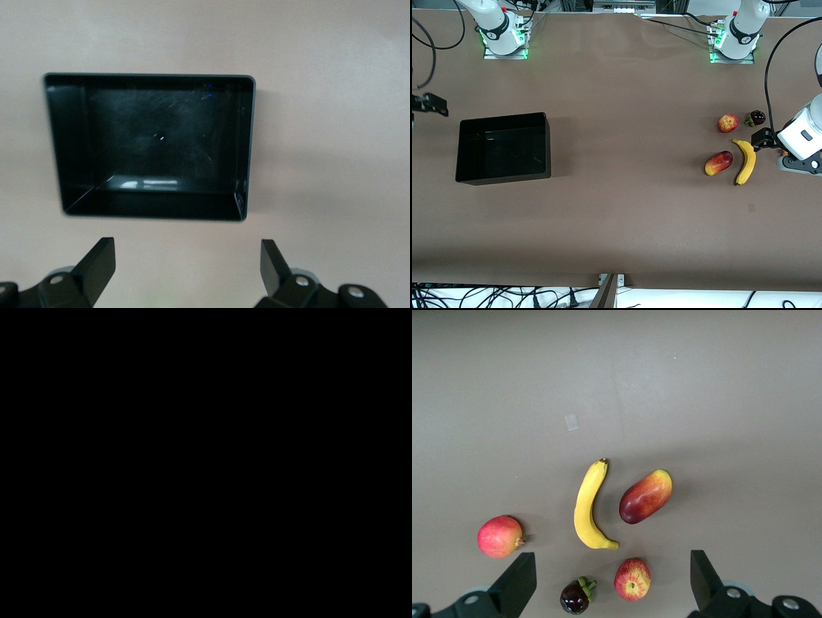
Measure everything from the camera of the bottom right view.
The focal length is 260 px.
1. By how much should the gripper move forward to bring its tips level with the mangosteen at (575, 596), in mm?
343 millimetres.
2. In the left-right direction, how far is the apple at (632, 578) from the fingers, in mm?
Right 13 millimetres.
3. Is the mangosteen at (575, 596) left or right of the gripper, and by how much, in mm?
Left 104 millimetres.
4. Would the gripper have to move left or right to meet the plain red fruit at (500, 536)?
Left.
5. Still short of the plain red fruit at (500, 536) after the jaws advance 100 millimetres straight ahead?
Yes.
